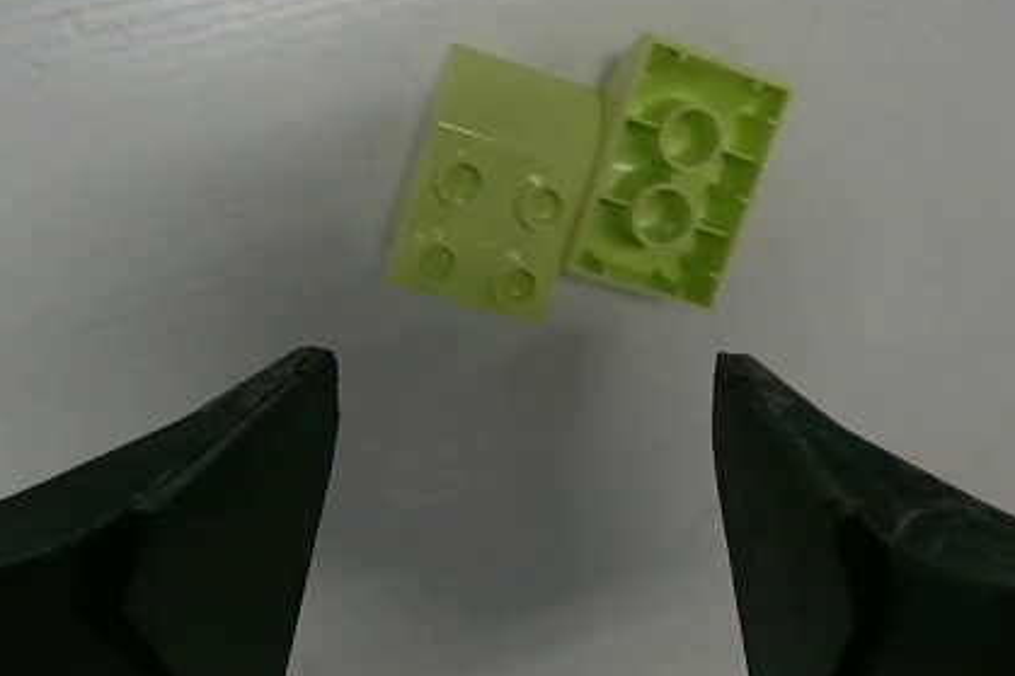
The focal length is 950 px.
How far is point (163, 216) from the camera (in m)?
0.188
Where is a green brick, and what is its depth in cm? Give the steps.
Position in the image: (689, 129)
Endpoints: (627, 288), (708, 57)
Apparent span = √((708 - 627)² + (288 - 57)²) = 245 px
Actual span ≈ 4.7 cm
Distance = focal length × actual span / apparent span = 950 × 4.7 / 245 = 18.2 cm
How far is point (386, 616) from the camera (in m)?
0.219
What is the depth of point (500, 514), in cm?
21.9
